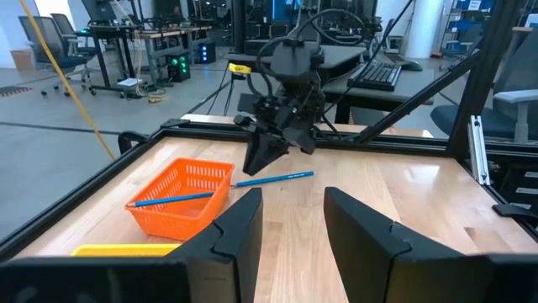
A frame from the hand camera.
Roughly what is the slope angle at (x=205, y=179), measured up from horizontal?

77 deg

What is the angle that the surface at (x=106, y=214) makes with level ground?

0 deg

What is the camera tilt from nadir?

62 deg

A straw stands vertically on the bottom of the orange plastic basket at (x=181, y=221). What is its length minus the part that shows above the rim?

0.055 m

